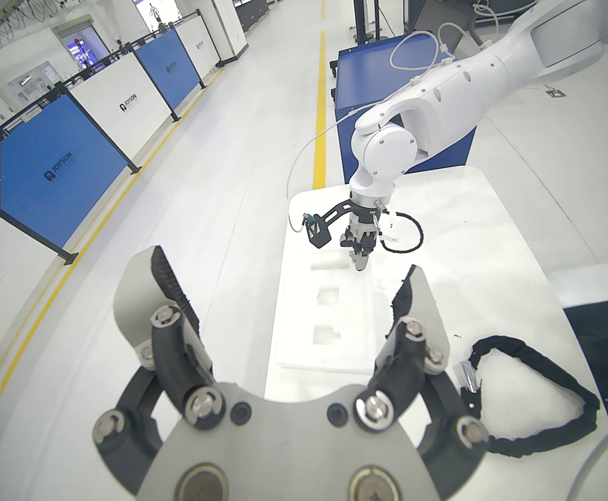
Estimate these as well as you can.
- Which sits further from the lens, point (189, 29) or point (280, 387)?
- Point (189, 29)
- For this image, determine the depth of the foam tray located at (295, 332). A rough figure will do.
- Around 50 cm
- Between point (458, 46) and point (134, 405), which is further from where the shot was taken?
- Point (458, 46)
